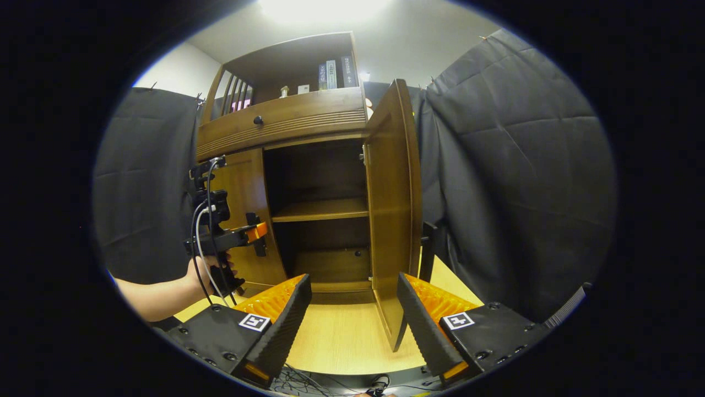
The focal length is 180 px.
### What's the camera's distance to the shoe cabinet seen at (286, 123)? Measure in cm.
40.1 centimeters

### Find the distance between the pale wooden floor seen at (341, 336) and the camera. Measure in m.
0.405 meters

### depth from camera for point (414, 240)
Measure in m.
0.168 meters

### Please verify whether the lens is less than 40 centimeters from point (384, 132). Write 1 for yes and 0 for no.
1

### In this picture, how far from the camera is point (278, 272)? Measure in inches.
19.6 inches

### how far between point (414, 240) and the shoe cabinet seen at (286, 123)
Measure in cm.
43.4 centimeters

